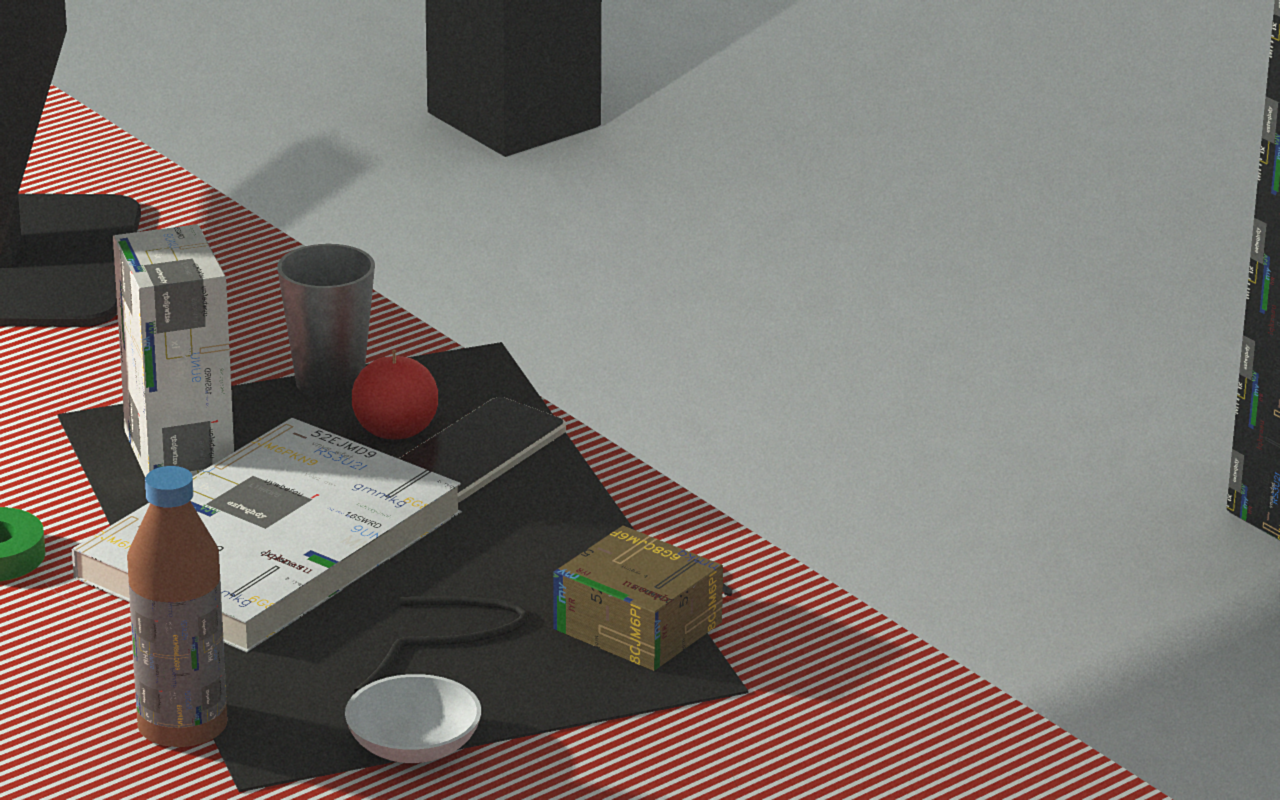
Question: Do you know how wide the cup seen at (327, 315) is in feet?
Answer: 0.2 ft

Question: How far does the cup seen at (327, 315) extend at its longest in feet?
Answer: 0.4 ft

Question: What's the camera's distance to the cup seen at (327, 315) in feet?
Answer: 9.6 ft

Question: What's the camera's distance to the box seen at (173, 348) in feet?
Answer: 9.2 ft

